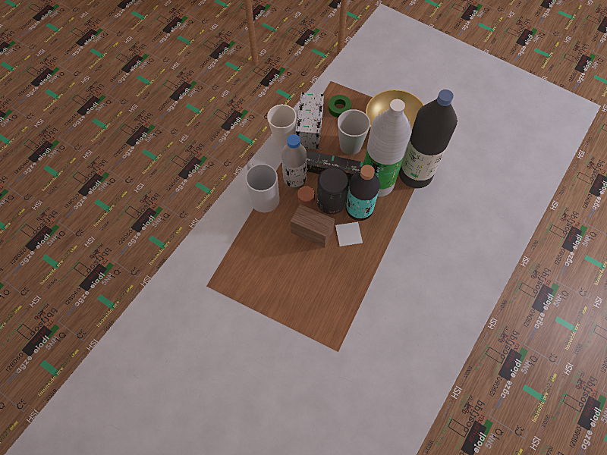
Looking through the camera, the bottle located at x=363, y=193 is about 1.14 meters away.
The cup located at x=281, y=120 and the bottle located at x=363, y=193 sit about 0.34 meters from each other.
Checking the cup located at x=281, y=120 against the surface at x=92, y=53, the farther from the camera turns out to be the surface at x=92, y=53.
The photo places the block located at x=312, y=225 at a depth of 1.18 meters.
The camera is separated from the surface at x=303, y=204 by 1.27 meters.
